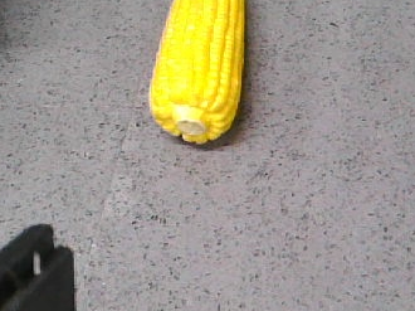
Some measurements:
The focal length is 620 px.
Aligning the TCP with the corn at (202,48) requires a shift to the left.
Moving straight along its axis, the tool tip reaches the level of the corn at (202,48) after 24 centimeters.
